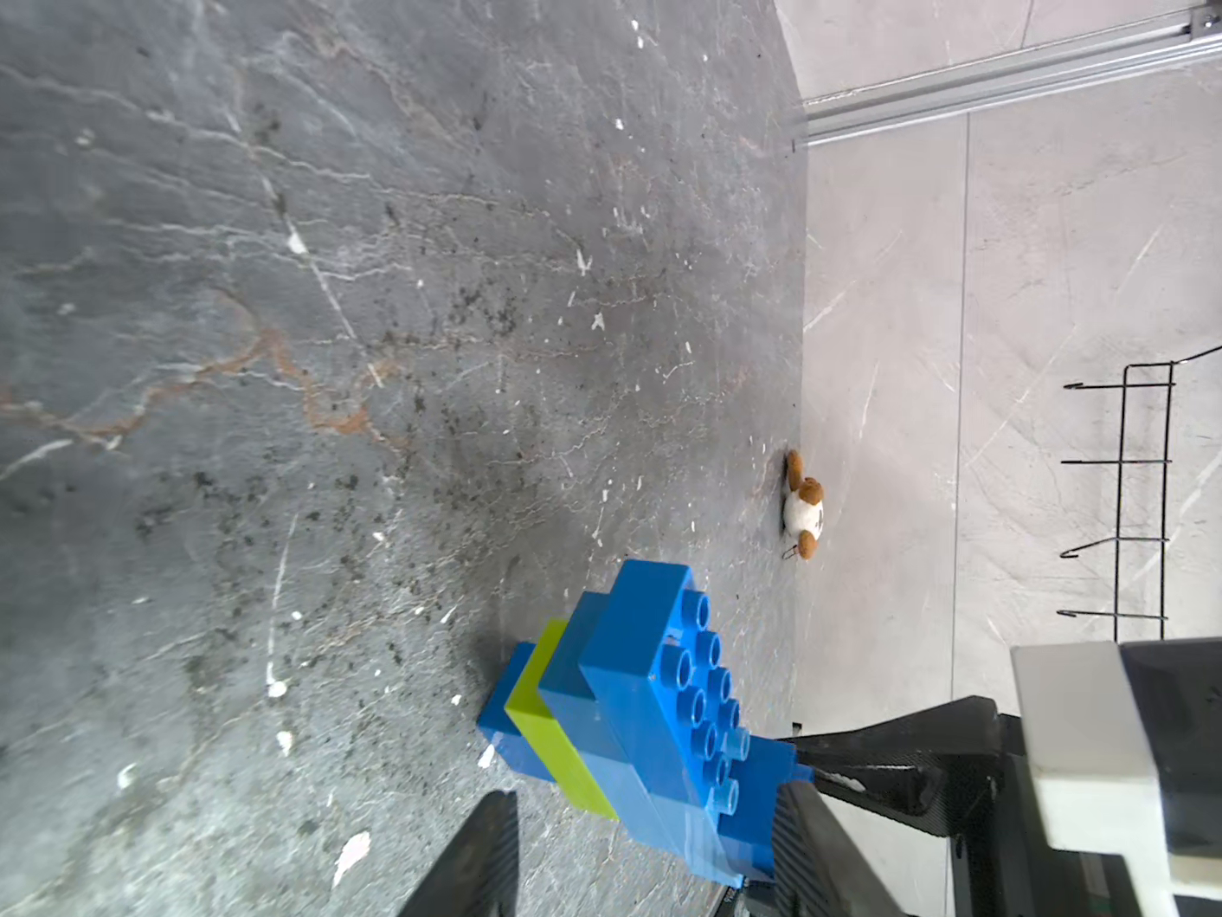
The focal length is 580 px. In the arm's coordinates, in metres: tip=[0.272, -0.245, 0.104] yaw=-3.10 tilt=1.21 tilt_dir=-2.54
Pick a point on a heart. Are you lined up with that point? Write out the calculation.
Heart: pixel (629, 686)
Spot straight below the gripper: (284, 743)
Offset right in the image ≈ 0.035 m
Offset up in the image ≈ 0.012 m
Image right, in the arm's axes = (cos(yaw), sin(yaw)) = (cos(-3.10), sin(-3.10)) = (-0.999, -0.042)
Image up, in the arm's axes = (-sin(yaw), cos(yaw)) = (0.042, -0.999)
Move = offset right × image right + offset up × image up = 0.035 × (-0.999, -0.042) + 0.012 × (0.042, -0.999) = (-0.034, -0.013) m
Goal = tip + move = (0.272, -0.245) + (-0.034, -0.013) = (0.238, -0.258) m
Length of the move = √((-0.034)² + (-0.013)²) = 0.036 m
Lined up (within 0.02 m)? 0.036 ≥ 0.02, so no
